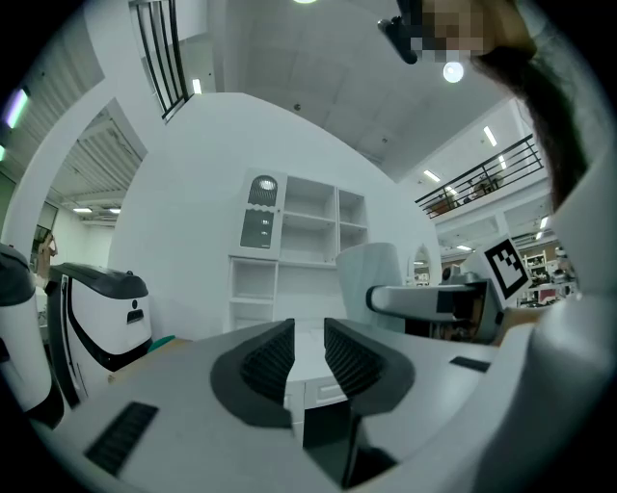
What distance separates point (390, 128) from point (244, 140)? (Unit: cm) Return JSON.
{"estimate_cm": 497.8}
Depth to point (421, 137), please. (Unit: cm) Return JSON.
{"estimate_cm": 322.1}
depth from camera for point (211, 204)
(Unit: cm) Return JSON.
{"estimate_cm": 103.5}
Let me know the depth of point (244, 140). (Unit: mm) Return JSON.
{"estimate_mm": 1262}
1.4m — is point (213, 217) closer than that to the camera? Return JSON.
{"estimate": true}
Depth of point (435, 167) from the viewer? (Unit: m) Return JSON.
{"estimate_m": 3.891}
